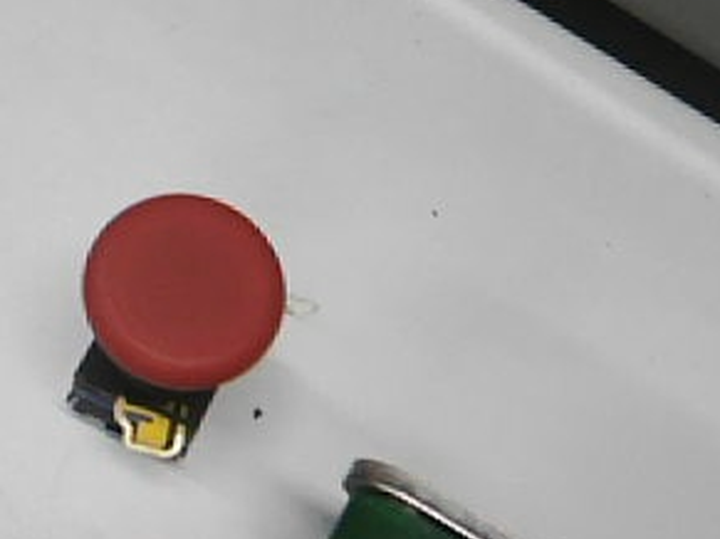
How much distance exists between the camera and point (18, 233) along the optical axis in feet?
0.993

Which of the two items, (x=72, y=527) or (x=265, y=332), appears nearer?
(x=265, y=332)

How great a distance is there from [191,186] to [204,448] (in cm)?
7.0

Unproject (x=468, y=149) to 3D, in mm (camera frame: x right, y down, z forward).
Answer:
(31, -34, 343)

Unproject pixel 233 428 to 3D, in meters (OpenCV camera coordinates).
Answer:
(-0.031, 0.040, 0.300)

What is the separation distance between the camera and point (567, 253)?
0.340 meters

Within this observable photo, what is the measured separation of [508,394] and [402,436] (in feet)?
0.106

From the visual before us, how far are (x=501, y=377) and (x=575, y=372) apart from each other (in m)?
0.022

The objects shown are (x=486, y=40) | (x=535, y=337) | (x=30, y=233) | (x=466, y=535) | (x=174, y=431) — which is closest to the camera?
(x=466, y=535)

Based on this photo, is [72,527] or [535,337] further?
[535,337]

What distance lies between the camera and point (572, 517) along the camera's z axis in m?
0.314

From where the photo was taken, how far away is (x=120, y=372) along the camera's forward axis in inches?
10.25

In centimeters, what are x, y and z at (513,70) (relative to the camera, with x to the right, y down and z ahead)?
(4.4, -5.8, 35.5)

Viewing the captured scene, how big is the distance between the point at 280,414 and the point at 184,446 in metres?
0.044

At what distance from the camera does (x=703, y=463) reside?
32.9 cm

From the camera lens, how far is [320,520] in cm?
29.7

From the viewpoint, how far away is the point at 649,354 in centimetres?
33.6

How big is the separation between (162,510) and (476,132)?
0.138m

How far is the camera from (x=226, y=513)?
0.292m

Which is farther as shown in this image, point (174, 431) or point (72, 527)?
point (72, 527)

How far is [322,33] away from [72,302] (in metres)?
0.105

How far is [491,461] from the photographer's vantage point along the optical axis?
313 millimetres

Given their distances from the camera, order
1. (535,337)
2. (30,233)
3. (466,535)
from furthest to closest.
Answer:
(535,337)
(30,233)
(466,535)
